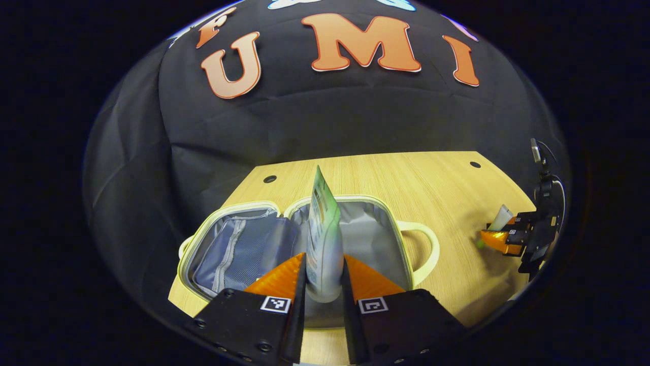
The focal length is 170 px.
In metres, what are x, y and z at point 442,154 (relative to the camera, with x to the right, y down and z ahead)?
(0.549, -0.165, 0.603)

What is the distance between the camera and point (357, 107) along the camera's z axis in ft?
1.68

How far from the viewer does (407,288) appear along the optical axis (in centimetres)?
16.5

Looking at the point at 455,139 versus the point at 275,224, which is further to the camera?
the point at 455,139

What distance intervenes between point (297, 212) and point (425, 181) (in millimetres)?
413

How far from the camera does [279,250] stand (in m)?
0.25

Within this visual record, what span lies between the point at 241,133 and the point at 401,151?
680 mm

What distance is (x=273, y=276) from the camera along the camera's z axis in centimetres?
9.8

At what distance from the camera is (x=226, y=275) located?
228 millimetres

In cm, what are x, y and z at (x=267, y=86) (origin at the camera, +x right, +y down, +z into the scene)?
(-19.7, -38.8, 43.7)

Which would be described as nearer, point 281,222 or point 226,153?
point 281,222

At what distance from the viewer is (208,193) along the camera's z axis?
74.7 centimetres

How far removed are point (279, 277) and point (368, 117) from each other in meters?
0.61

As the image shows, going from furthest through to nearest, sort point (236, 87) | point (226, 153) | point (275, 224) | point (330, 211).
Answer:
point (226, 153) > point (236, 87) > point (275, 224) > point (330, 211)

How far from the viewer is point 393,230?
10.59 inches

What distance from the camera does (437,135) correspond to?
56.1 centimetres

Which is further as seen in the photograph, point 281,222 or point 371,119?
point 371,119

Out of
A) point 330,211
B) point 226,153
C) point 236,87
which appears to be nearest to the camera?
point 330,211

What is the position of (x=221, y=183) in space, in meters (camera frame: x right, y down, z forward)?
(-0.546, -0.013, 0.735)

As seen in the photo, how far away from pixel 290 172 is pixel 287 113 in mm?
262

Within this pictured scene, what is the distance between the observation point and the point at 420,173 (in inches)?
19.81

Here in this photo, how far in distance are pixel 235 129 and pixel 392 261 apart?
71.7 centimetres

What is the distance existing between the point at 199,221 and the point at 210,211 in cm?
11.5
